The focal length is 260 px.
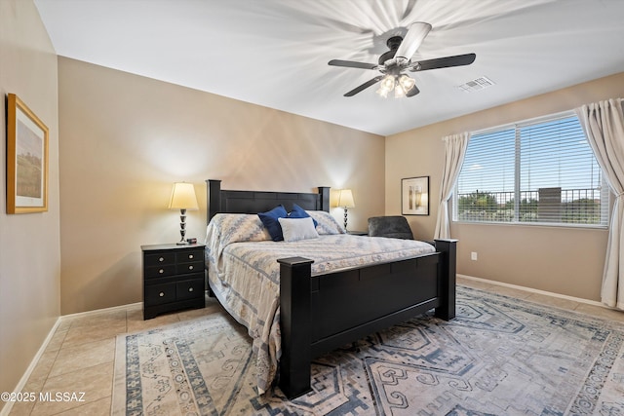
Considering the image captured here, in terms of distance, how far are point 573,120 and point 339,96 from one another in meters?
3.01

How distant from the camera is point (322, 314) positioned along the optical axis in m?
1.83

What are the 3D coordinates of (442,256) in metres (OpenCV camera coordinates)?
(1.36, 0.51, 2.76)

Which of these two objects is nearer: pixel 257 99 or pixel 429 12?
pixel 429 12

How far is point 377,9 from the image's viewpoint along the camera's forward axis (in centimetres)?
205

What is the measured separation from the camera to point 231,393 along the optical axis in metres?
1.67

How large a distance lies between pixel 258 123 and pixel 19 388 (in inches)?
138

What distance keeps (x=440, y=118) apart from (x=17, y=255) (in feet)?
17.5

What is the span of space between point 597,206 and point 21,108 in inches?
220

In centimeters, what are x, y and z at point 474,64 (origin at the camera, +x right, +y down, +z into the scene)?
(173, -153, 282)

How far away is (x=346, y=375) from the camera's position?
184 cm

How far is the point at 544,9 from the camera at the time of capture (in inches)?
79.4

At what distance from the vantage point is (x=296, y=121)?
4398 mm

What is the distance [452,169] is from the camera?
14.6 ft

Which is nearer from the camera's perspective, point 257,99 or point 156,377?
point 156,377

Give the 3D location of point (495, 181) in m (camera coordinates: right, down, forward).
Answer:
(2.86, -0.41, 4.11)

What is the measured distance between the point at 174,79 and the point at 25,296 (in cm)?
261

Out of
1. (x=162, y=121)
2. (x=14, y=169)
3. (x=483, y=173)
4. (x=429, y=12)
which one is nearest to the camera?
(x=14, y=169)

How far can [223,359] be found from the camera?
2.03 metres

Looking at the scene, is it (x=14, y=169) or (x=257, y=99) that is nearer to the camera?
(x=14, y=169)

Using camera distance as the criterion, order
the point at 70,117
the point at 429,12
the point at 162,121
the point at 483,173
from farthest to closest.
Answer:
the point at 483,173, the point at 162,121, the point at 70,117, the point at 429,12

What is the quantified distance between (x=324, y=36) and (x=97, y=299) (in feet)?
11.8

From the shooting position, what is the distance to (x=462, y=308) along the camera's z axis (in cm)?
304
